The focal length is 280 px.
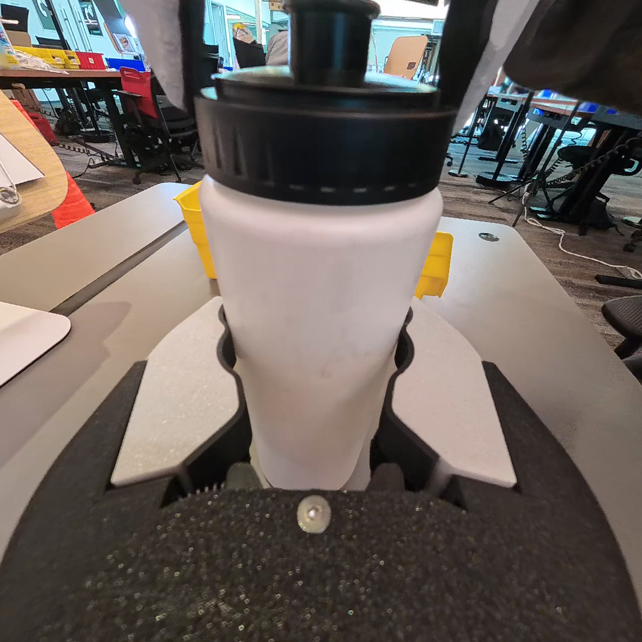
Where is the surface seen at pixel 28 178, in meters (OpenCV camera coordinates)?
(-0.226, -0.110, 0.215)

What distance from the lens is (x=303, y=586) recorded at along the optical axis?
0.04m

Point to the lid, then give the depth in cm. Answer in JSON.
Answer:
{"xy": [321, 143], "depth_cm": 5.2}

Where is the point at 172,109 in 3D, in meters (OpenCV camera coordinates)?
(-1.221, -1.744, 2.295)

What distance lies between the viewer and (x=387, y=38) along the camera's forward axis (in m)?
3.92

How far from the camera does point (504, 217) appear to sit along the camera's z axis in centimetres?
247.2

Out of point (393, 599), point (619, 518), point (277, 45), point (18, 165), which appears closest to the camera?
point (393, 599)

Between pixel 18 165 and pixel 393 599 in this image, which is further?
pixel 18 165

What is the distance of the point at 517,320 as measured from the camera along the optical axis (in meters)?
0.33

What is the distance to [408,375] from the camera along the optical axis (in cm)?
8.3

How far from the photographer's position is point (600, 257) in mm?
1999

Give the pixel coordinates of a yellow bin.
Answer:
(433, 263)

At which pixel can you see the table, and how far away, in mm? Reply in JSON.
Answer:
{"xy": [527, 346], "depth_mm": 301}

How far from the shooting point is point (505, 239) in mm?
509

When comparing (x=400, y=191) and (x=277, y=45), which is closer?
(x=400, y=191)

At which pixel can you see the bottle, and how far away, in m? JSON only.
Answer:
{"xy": [317, 292], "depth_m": 0.070}

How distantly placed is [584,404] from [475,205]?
9.701 ft

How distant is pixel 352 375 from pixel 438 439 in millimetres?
36

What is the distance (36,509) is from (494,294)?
430 mm

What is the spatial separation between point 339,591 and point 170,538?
0.092 feet

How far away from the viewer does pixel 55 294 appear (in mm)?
319
